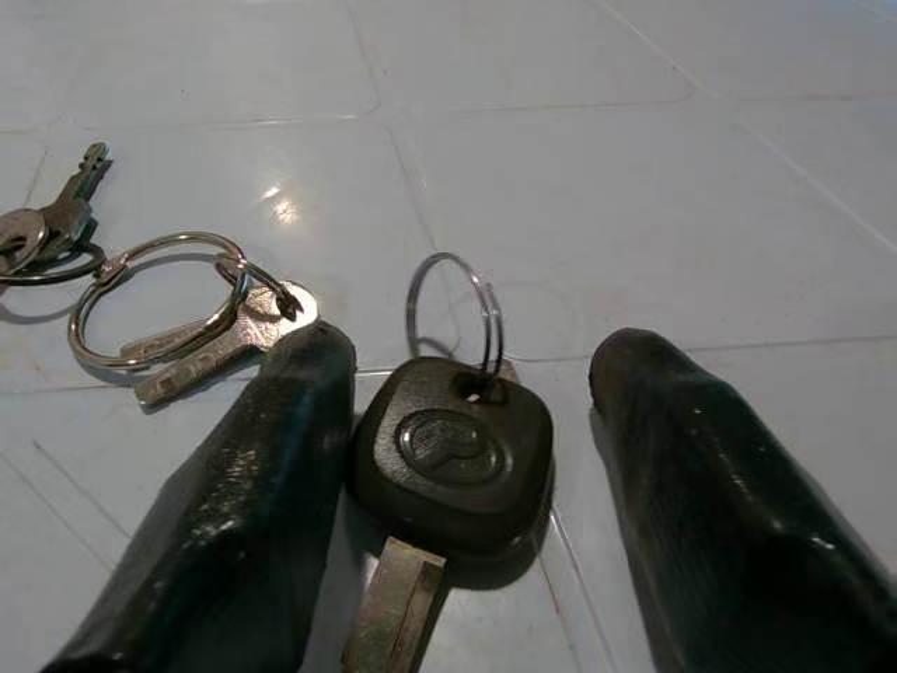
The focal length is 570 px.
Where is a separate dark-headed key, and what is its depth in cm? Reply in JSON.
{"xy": [450, 454], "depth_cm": 8.8}
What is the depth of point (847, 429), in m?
0.114
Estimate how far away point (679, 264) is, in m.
0.149
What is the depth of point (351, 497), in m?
0.090
